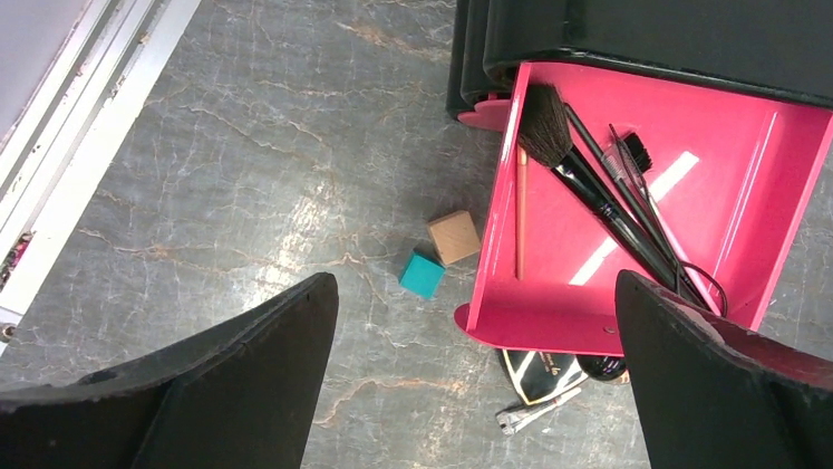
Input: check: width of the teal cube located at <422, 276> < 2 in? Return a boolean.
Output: true
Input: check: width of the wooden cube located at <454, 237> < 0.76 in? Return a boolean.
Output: false
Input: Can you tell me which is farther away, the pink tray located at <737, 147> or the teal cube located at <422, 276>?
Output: The teal cube, it's more distant.
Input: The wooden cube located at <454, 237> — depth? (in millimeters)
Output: Close to 339 mm.
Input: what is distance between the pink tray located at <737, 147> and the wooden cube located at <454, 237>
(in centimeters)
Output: It's about 18.5 cm.
